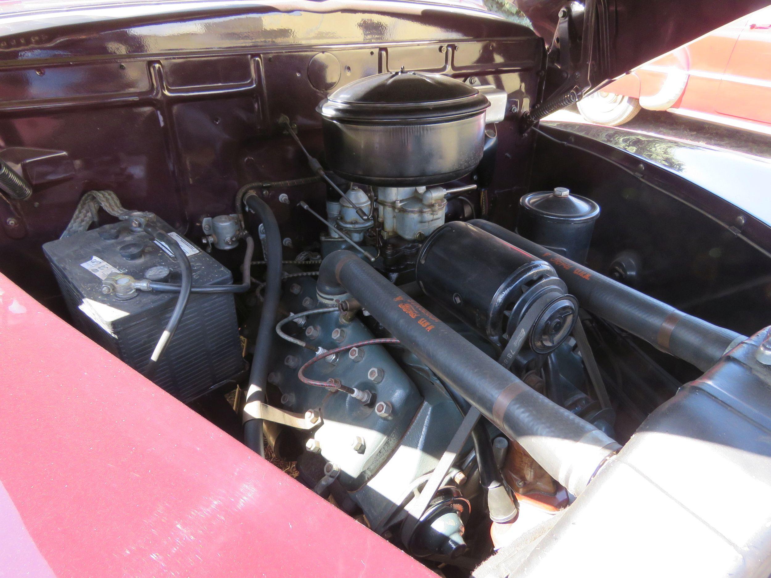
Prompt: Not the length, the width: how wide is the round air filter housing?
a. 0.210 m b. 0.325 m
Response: a. 0.210 m

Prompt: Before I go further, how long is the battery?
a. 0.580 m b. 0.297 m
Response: b. 0.297 m

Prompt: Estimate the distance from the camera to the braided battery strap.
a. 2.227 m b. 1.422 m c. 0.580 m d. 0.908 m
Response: d. 0.908 m

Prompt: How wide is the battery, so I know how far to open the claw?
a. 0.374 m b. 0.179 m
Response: b. 0.179 m

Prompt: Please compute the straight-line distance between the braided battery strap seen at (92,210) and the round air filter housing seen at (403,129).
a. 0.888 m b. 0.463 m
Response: b. 0.463 m

